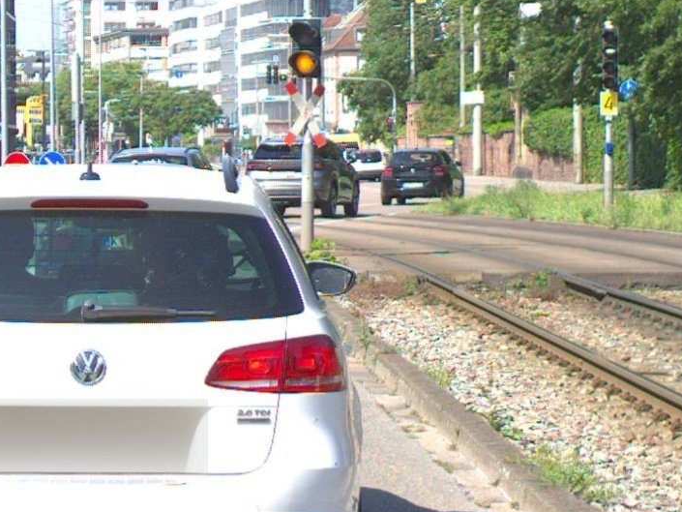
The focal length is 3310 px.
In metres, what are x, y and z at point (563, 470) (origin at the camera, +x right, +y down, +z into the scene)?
(0.99, 0.95, 14.81)

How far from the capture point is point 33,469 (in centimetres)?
970

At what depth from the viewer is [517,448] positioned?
1566 centimetres

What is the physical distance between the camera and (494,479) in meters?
15.4

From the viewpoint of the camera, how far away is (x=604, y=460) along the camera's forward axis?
1604 cm

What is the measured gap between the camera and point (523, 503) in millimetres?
14322

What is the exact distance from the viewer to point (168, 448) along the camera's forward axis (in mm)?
9636

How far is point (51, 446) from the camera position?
960cm

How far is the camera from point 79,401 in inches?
386

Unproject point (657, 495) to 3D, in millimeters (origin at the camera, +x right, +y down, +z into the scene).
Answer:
(1392, 1044, 14715)

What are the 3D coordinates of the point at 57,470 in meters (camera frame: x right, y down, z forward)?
(-0.83, 0.62, 9.71)

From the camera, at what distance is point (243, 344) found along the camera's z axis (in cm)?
958
